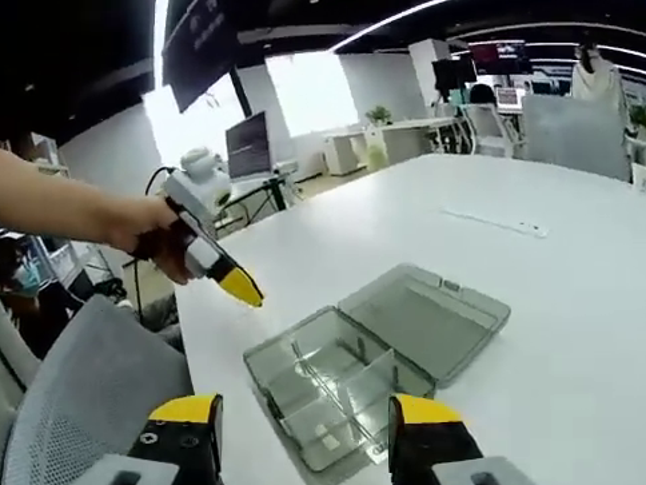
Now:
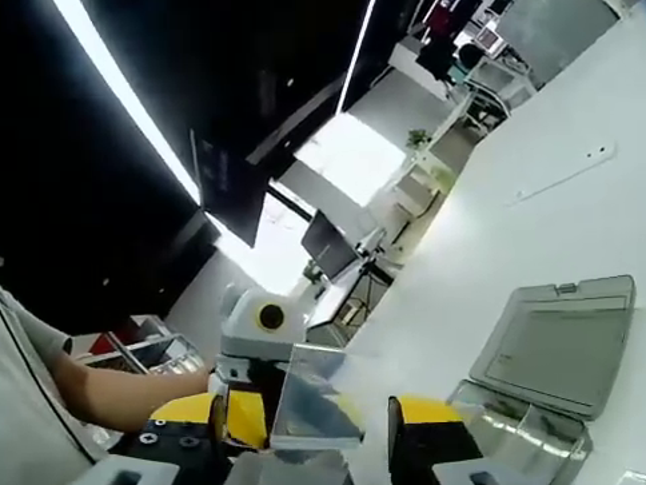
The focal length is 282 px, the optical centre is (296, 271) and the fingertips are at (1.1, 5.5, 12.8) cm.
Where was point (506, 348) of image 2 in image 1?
[377, 302]
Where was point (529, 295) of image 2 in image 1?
[414, 274]
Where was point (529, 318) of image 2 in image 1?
[404, 291]
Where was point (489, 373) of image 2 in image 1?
[354, 313]
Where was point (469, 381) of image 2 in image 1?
[336, 309]
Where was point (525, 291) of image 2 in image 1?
[412, 269]
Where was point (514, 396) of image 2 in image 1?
[377, 336]
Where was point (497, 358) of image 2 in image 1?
[365, 305]
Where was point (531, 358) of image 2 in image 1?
[396, 321]
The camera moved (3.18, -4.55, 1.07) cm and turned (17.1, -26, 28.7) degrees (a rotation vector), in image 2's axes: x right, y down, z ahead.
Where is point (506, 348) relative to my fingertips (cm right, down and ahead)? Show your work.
Match in image 1: (377, 302)
Lens distortion: too large to triangulate
Depth ≈ 22.4 cm
Right of the camera ≈ 21.8 cm
Down from the camera ≈ 7.9 cm
Offset = (right, down, depth) - fingertips = (21.8, 7.9, 22.4) - (1.1, 5.5, 12.8) = (20.7, 2.4, 9.6) cm
Between the fingers? no
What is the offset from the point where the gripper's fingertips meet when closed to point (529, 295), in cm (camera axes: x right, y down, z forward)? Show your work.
Match in image 1: (414, 274)
Lens distortion: too large to triangulate
Depth ≈ 22.7 cm
Right of the camera ≈ 25.2 cm
Down from the camera ≈ 2.6 cm
Offset = (right, down, depth) - fingertips = (25.2, 2.6, 22.7) - (1.1, 5.5, 12.8) = (24.1, -2.9, 9.9) cm
Between the fingers? no
